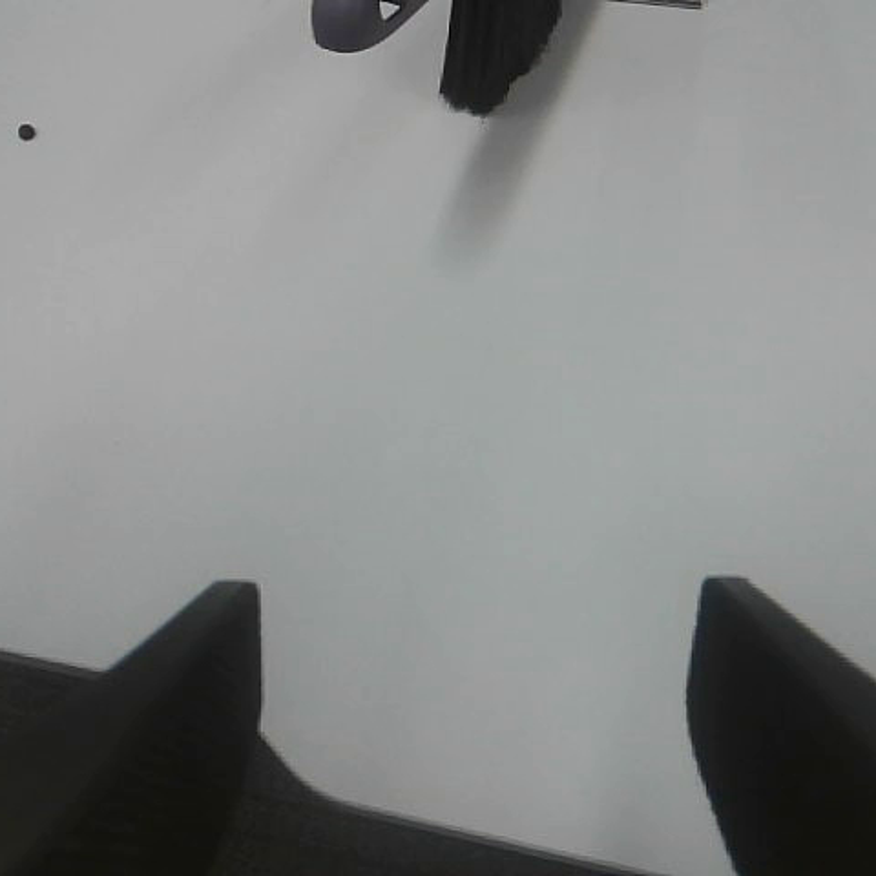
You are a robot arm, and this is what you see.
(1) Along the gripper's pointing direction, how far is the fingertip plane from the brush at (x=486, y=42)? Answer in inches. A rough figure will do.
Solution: 17 inches forward.
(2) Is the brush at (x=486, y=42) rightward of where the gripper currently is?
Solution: Yes.
